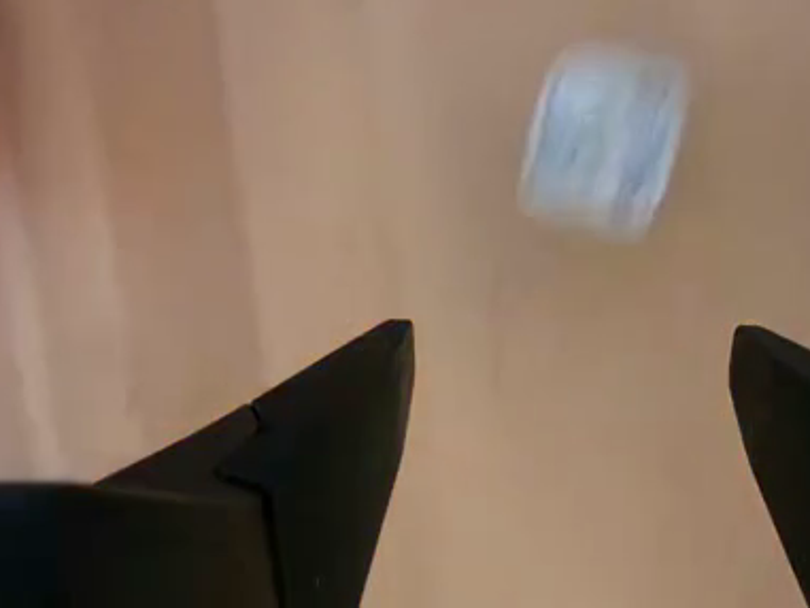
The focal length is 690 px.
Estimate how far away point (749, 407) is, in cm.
9.9
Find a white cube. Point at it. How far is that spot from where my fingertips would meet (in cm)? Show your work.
Where the fingertips would meet: at (569, 352), depth ≈ 11.0 cm
White cube: at (604, 141), depth ≈ 15.2 cm
Forward = object depth − fingertip depth = 15.2 − 11.0 = 4.2 cm
Right of the fingertips ≈ 1.2 cm
Down from the fingertips ≈ -3.9 cm
Distance = √(forward² + right² + down²) = √(4.2² + 1.2² + (-3.9)²) = 5.9 cm
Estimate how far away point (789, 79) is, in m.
0.179
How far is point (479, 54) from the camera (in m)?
0.192
